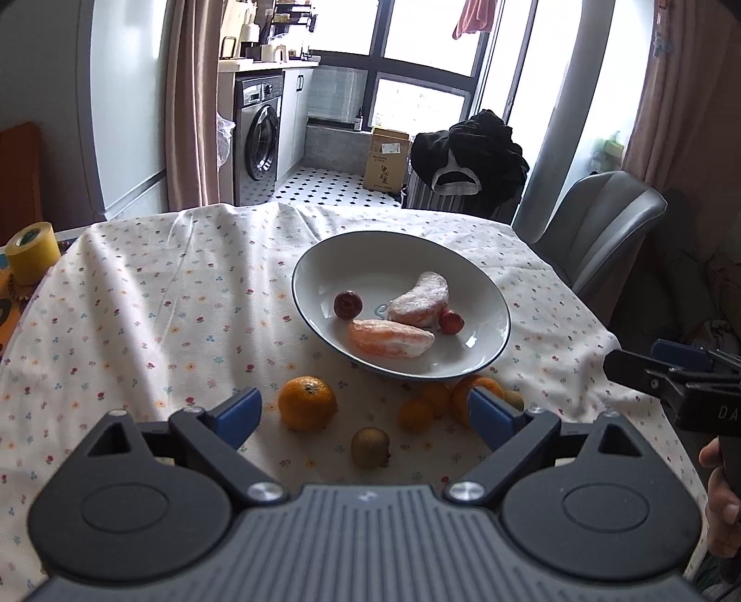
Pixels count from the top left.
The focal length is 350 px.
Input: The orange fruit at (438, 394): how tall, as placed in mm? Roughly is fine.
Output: 19 millimetres
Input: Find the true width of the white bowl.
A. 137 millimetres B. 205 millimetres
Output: B
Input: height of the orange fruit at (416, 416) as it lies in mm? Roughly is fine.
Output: 18 millimetres
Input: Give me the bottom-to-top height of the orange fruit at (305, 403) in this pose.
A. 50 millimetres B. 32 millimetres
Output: B
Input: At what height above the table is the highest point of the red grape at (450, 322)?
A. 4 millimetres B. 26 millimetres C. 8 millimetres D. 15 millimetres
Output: B
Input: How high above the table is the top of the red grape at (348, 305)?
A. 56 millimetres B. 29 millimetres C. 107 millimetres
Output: B
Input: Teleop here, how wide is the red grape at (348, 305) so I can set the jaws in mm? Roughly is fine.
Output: 26 millimetres
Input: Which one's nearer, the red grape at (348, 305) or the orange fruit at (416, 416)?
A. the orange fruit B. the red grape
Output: A
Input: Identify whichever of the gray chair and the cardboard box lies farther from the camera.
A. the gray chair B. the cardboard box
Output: B
